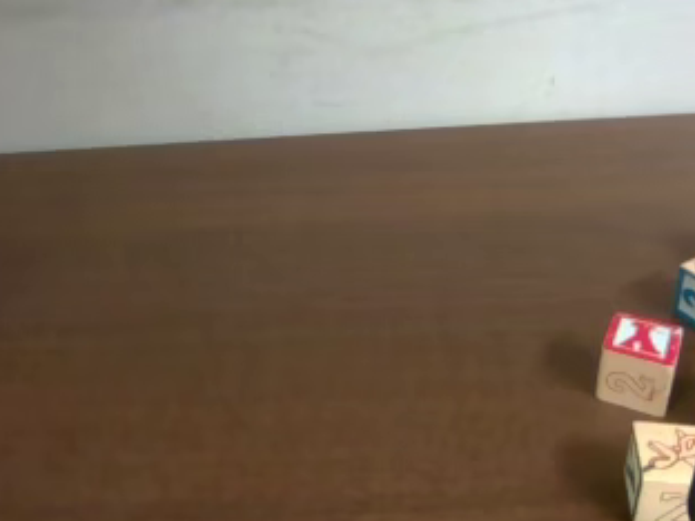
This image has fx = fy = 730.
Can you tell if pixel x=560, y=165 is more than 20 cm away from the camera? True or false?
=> True.
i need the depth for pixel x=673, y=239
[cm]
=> 45.4 cm.
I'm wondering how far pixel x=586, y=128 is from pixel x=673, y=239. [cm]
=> 17.8 cm.
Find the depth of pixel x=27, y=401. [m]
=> 0.371 m.
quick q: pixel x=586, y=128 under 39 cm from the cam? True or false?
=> False.
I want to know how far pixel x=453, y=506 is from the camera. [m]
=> 0.301 m.
